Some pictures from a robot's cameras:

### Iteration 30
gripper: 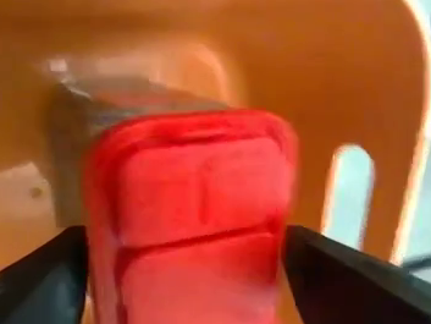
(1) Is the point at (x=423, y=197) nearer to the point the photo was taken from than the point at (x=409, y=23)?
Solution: no
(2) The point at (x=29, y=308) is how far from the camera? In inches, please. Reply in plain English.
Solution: Maybe 2.5 in.

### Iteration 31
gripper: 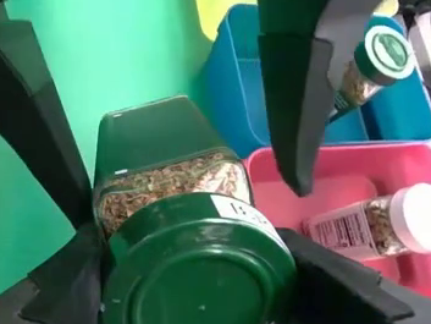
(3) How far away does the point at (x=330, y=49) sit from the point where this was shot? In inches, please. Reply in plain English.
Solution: Approximately 4.6 in.
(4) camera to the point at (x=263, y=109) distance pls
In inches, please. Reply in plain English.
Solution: 15.7 in, roughly.
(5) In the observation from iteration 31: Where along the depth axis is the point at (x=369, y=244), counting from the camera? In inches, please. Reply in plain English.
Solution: Estimated at 11.9 in.

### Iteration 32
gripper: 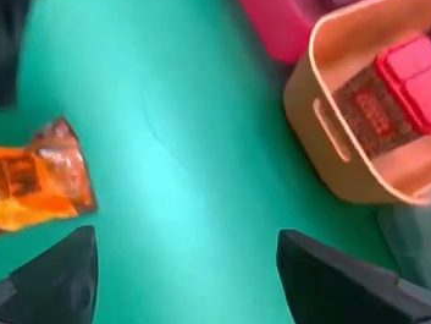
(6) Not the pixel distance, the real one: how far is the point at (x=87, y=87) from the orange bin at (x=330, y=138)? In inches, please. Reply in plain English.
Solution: 7.7 in or so.
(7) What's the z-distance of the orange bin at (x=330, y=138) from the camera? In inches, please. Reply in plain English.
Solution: Close to 11.9 in.
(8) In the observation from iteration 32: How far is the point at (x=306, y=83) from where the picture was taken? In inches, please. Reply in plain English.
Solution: The depth is 12.1 in.

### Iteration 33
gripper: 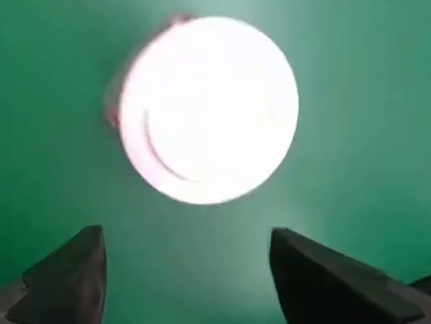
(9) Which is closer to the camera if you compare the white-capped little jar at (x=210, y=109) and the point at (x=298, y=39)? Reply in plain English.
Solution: The white-capped little jar at (x=210, y=109) is nearer the lens.
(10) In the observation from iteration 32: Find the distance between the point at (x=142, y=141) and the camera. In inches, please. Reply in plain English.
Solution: About 12.7 in.
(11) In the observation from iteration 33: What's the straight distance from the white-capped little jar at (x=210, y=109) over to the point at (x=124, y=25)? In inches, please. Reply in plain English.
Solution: My estimate is 4.3 in.
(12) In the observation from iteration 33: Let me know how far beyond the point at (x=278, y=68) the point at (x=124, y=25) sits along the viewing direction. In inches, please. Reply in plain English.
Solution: Estimated 3.2 in.
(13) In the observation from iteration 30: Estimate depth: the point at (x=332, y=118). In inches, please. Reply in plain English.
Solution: 5.7 in, roughly.
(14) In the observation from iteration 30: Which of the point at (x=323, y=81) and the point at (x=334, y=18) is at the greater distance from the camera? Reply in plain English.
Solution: The point at (x=323, y=81) is the farther one.
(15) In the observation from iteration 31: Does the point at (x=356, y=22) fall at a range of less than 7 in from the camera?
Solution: yes
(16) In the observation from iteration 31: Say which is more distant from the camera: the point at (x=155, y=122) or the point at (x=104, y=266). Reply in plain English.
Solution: The point at (x=155, y=122) is deeper.
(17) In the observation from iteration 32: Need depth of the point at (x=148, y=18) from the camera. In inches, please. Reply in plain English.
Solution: It's 14.0 in away.
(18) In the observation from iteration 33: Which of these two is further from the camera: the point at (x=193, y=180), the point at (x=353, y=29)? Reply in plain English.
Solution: My answer is the point at (x=353, y=29).
